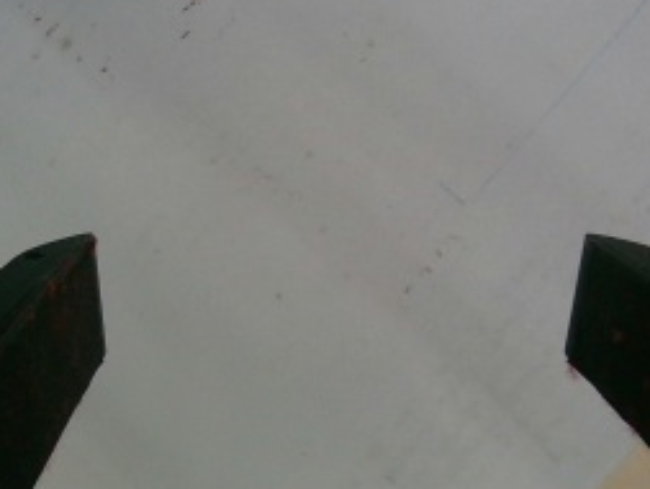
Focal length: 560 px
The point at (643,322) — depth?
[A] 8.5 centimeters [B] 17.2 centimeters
[A]
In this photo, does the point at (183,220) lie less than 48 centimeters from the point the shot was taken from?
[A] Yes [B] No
[A]
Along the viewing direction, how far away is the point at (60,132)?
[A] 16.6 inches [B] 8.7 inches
[B]
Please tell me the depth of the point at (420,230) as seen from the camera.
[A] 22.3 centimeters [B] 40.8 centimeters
[A]
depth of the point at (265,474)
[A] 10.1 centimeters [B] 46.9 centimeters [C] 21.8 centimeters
[C]
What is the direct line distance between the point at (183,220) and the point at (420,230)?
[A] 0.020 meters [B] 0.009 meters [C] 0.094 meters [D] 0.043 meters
[C]
